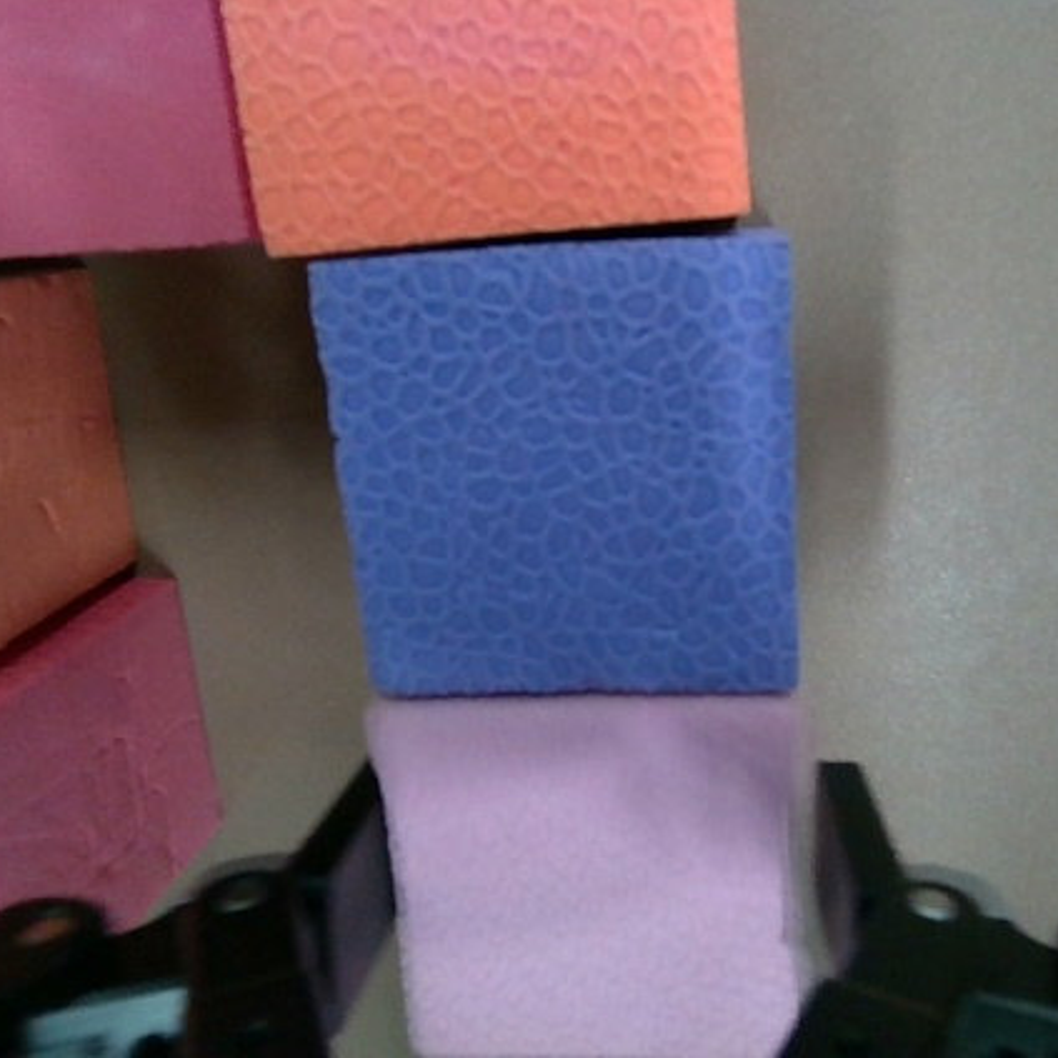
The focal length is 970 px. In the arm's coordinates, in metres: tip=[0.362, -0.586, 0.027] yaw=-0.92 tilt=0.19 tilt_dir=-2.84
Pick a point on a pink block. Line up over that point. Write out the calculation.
Pink block: at (591, 881)
Where the gripper would land: (614, 834)
Gap right in the picture ≈ 0.000 m
Gap up in the picture ≈ 0.012 m (as if seen from straight overhead; perspective puts the point's pixel below the landing spot)
Picture right, in the arm's axes = (cos(yaw), sin(yaw)) = (cos(-0.92), sin(-0.92)) = (0.606, -0.796)
Picture up, in the arm's axes = (-sin(yaw), cos(yaw)) = (0.796, 0.606)
Move = gap right × picture right + gap up × picture up = 0.000 × (0.606, -0.796) + 0.012 × (0.796, 0.606) = (0.010, 0.007) m
Goal = tip + move = (0.362, -0.586) + (0.010, 0.007) = (0.372, -0.579) m
Length of the move = √(0.010² + 0.007²) = 0.012 m
Lined up to begin with (within 0.02 m)? 0.012 < 0.02, so yes
